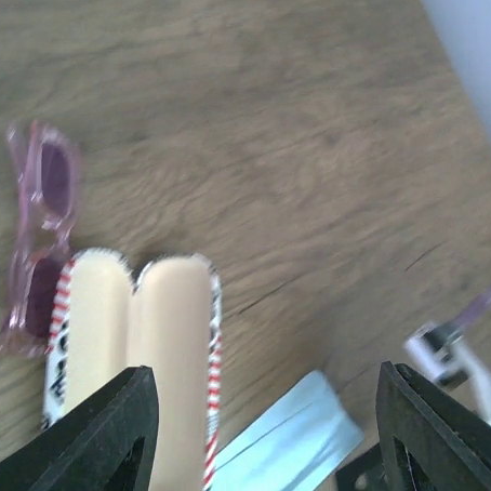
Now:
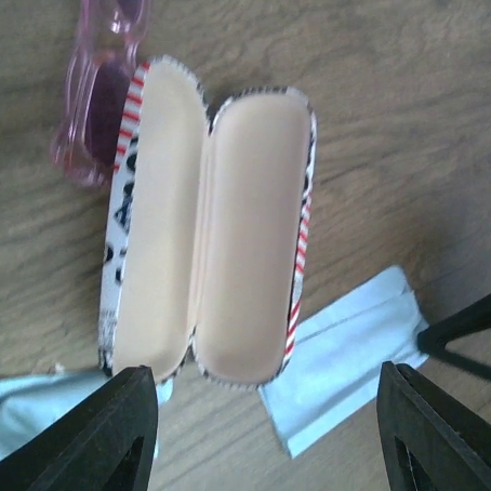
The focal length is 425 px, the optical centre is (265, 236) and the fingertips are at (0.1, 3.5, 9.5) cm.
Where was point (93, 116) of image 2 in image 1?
[33, 298]
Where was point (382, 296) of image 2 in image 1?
[305, 401]
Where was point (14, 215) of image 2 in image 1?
out of view
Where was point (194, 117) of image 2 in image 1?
[118, 284]
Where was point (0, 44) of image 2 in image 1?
out of view
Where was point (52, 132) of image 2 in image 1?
out of view
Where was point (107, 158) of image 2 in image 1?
[46, 332]
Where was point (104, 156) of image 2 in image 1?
[44, 328]
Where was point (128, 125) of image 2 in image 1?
[58, 313]
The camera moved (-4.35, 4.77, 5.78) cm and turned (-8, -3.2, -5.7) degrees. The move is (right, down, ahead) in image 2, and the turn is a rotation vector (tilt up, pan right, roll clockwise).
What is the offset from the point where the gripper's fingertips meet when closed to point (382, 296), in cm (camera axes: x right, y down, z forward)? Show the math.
In image 1: (305, 401)
Lens distortion: small
Without the rotation = (305, 401) rotated by (8, 3.2, 5.7) degrees = (314, 341)
Disparity in x = 314 − 382 = -68 px
Pixels from centre = 314 − 265 = 49 px
Depth = (focal length × move right − pixels from centre × move ahead) ÷ disparity = (425 × (-4.35) − 49 × 5.78) ÷ (-68) = (-1848.75 − 283.22) ÷ (-68) = -2131.97 ÷ (-68) = 31.4 cm
Right of the camera = (x − centre x) × depth ÷ focal length = (382 − 265) × 31.4 ÷ 425 = 8.6 cm
Down from the camera = (y − centre y) × depth ÷ focal length = (296 − 236) × 31.4 ÷ 425 = 4.4 cm
From the fingertips = (right, down, depth) − fingertips = (8.6, 4.4, 31.4) − (0.1, 3.5, 9.5) = (8.5, 0.9, 21.9) cm
Would the fingertips close on that exact spot? no
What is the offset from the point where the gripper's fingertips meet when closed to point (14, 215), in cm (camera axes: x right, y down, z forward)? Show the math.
In image 1: out of view, so can't triangulate
Estimated depth ≈ 20.6 cm
Right of the camera = (x − centre x) × depth ÷ focal length = (14 − 265) × 20.6 ÷ 425 = -12.2 cm
Down from the camera = (y − centre y) × depth ÷ focal length = (215 − 236) × 20.6 ÷ 425 = -1.0 cm
From the fingertips = (right, down, depth) − fingertips = (-12.2, -1.0, 20.6) − (0.1, 3.5, 9.5) = (-12.3, -4.5, 11.1) cm
Would the fingertips close on that exact spot? no
